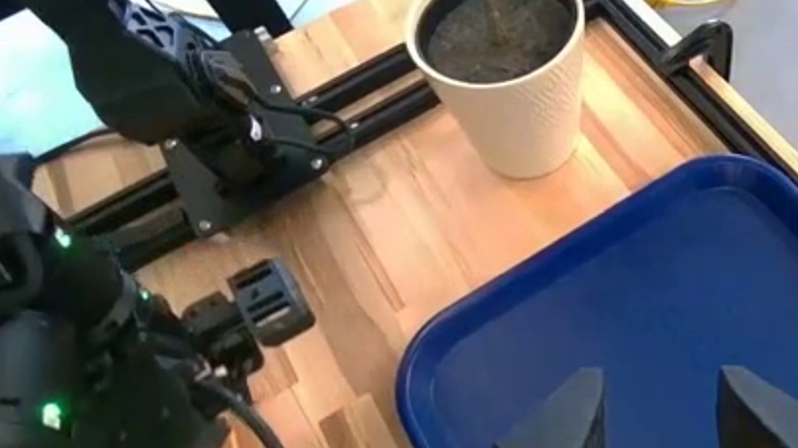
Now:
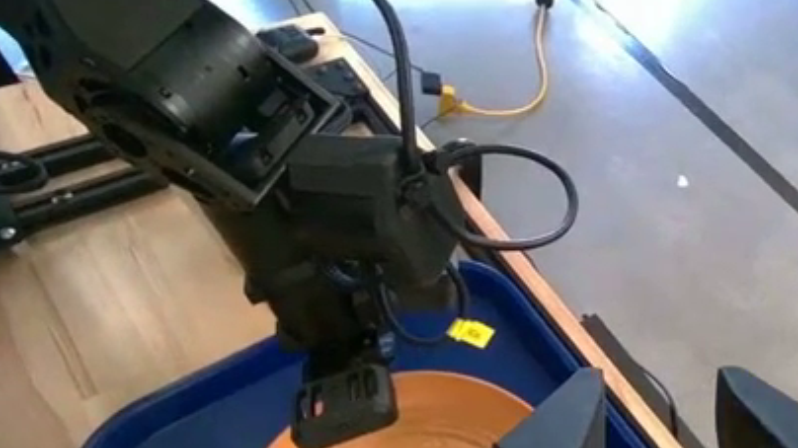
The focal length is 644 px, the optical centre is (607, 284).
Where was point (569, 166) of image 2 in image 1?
[782, 50]
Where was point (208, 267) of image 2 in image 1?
[478, 181]
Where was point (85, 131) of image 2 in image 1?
[357, 62]
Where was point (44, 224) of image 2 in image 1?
[342, 152]
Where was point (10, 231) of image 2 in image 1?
[318, 162]
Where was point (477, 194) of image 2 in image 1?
[727, 80]
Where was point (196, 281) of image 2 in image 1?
[470, 196]
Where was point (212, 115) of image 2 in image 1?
moved
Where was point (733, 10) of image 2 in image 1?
out of view
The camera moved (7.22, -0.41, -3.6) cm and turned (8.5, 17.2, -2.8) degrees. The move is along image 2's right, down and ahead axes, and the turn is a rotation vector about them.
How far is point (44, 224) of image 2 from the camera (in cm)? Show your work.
In image 1: (342, 152)
Lens distortion: too large to triangulate
Estimated depth ≈ 54.2 cm
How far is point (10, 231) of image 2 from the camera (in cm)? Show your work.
In image 1: (318, 162)
Lens distortion: too large to triangulate
Estimated depth ≈ 51.0 cm
